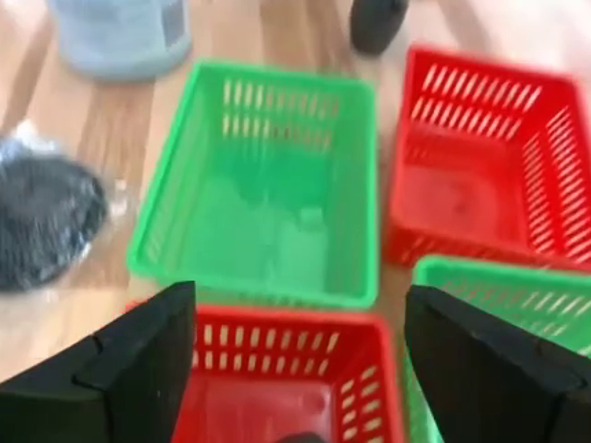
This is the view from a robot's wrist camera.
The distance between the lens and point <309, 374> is 22.5 cm.
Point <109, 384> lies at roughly 5.9 cm from the camera.
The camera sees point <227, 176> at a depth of 30.0 cm.
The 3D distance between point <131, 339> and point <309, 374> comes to 16.7 cm.
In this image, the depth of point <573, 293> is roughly 22.4 cm.
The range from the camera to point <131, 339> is 7.2 cm.
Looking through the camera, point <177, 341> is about 8.7 cm away.
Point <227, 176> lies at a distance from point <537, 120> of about 22.0 cm.
